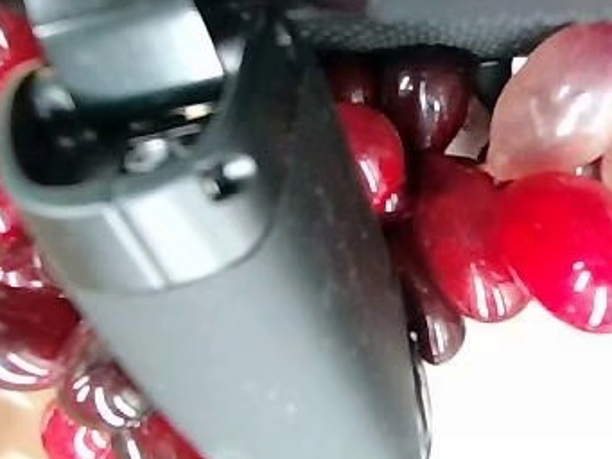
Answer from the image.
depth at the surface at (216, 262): 5.6 cm.
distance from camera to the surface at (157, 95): 5.9 cm.
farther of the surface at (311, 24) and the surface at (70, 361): The surface at (70, 361).
